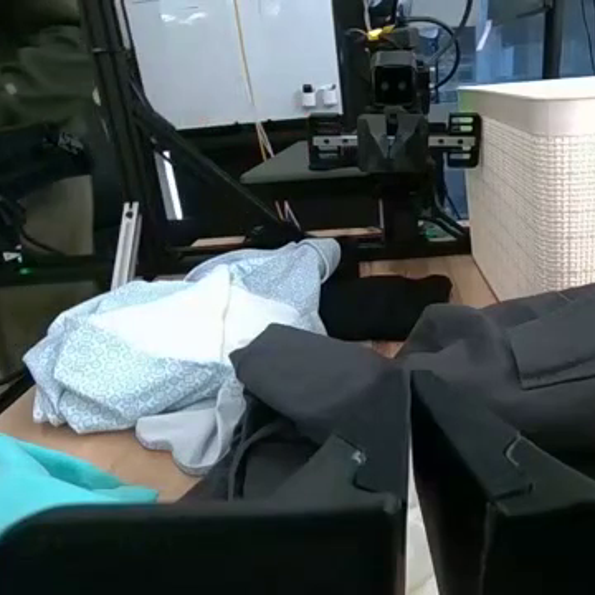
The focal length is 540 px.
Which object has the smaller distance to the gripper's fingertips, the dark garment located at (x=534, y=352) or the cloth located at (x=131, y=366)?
dark garment
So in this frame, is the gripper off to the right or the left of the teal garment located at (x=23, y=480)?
right
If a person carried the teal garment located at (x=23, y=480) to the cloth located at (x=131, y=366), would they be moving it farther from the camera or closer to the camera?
farther
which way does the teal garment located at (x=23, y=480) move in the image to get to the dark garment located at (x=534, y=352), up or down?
up
